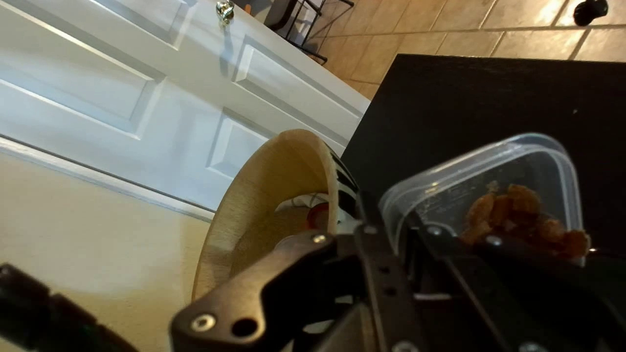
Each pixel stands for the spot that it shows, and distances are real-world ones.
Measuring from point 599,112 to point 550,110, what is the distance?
0.043 metres

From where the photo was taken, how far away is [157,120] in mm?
950

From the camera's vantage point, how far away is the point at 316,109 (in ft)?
4.499

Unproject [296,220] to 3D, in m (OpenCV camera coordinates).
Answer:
(-0.028, 0.061, 0.516)

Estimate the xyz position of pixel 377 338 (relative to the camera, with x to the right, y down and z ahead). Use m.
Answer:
(0.012, 0.033, 0.073)

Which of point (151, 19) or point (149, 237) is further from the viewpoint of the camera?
point (151, 19)

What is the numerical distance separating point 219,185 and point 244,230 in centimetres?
49.1

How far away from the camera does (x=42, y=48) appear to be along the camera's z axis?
822 millimetres

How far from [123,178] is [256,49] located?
0.660m

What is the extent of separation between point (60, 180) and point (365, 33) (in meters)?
1.951

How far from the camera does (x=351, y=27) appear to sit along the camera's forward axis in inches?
95.12

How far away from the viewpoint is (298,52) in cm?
140.1

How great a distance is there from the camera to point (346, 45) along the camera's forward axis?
2388 millimetres

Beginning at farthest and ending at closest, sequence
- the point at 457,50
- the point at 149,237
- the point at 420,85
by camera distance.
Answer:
the point at 457,50 > the point at 149,237 > the point at 420,85

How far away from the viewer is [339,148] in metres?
1.393

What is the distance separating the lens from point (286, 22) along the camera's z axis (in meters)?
2.450

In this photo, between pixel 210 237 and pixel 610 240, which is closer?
pixel 610 240
